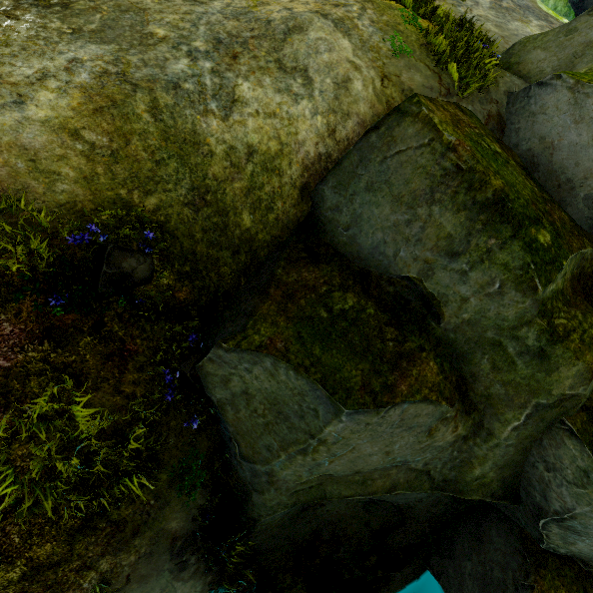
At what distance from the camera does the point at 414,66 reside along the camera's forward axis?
5335 mm

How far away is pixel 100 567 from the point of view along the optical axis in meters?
3.61

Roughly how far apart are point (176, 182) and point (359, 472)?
4840 mm

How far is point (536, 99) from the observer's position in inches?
203

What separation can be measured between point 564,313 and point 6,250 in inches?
241

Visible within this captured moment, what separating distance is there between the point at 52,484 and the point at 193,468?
1854 millimetres

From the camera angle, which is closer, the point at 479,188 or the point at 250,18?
the point at 479,188

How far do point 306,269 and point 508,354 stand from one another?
2818 mm

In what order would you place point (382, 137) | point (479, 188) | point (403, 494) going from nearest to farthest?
point (479, 188) < point (382, 137) < point (403, 494)

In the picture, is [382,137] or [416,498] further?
[416,498]

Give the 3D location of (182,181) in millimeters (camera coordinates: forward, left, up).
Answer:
(4312, 1532, 1563)

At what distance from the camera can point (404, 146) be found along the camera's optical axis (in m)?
3.93

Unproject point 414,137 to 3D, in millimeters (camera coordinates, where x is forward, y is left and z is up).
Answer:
(3849, -1470, 1974)

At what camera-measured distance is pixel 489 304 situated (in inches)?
147

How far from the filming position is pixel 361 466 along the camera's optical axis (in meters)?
4.58

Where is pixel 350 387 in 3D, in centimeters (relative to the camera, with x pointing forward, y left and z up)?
(362, -62, -102)

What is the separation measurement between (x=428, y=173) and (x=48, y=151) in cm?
443

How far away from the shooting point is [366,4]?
5600mm

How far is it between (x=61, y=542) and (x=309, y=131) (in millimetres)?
5723

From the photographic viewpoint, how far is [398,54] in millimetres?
5307

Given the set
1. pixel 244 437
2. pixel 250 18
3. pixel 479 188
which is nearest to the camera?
pixel 479 188

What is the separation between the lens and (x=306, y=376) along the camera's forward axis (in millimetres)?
3760
